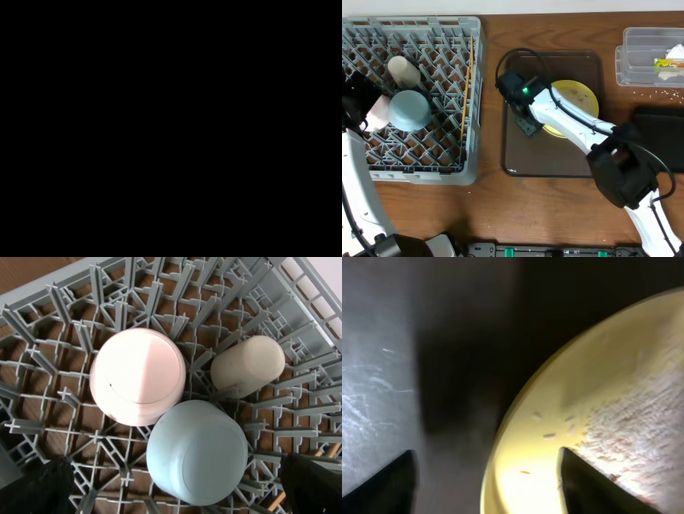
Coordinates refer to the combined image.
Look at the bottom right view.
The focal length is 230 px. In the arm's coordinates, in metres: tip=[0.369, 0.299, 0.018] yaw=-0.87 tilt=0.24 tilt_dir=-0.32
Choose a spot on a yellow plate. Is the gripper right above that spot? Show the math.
Yellow plate: pixel (599, 400)
Spot straight below the gripper: (473, 439)
Gap right in the picture ≈ 0.053 m
Gap up in the picture ≈ 0.026 m
Picture right, in the arm's axes = (cos(yaw), sin(yaw)) = (cos(-0.87), sin(-0.87)) = (0.645, -0.764)
Picture up, in the arm's axes = (-sin(yaw), cos(yaw)) = (0.764, 0.645)
Move = gap right × picture right + gap up × picture up = 0.053 × (0.645, -0.764) + 0.026 × (0.764, 0.645) = (0.054, -0.024) m
Target = tip + move = (0.369, 0.299) + (0.054, -0.024) = (0.423, 0.275) m
Distance to move = √(0.054² + (-0.024)²) = 0.059 m
Lined up (within 0.02 m)? 0.059 ≥ 0.02, so no
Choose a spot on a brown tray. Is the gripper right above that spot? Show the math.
Brown tray: pixel (350, 385)
Spot straight below the gripper: (473, 439)
Gap right in the picture ≈ -0.052 m
Gap up in the picture ≈ 0.032 m
Picture right, in the arm's axes = (cos(yaw), sin(yaw)) = (cos(-0.87), sin(-0.87)) = (0.645, -0.764)
Picture up, in the arm's axes = (-sin(yaw), cos(yaw)) = (0.764, 0.645)
Move = gap right × picture right + gap up × picture up = -0.052 × (0.645, -0.764) + 0.032 × (0.764, 0.645) = (-0.009, 0.060) m
Target = tip + move = (0.369, 0.299) + (-0.009, 0.060) = (0.360, 0.359) m
Distance to move = √((-0.009)² + 0.060²) = 0.061 m
Lined up (within 0.02 m)? 0.061 ≥ 0.02, so no
